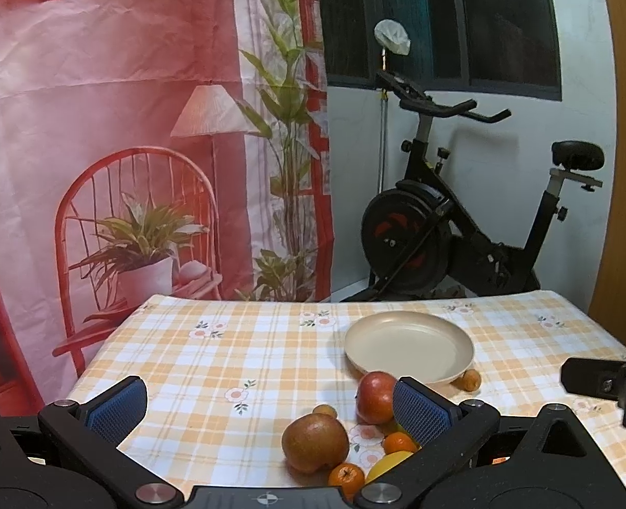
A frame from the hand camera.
Query: Can you tell me which is farther away, the spot at pixel <520, 22> or the spot at pixel <160, 170>?
Result: spot at pixel <520, 22>
Query: Distance of the spot at pixel <413, 239> from the lens? Measure in metres. Digits only.
Result: 1.60
Query: Which has the larger distance to the camera, the spot at pixel <406, 190> or the spot at pixel <486, 243>?
Result: spot at pixel <406, 190>
Query: Is the separation between the spot at pixel <306, 53> and the camera under 2 m? (yes/no)
Result: yes
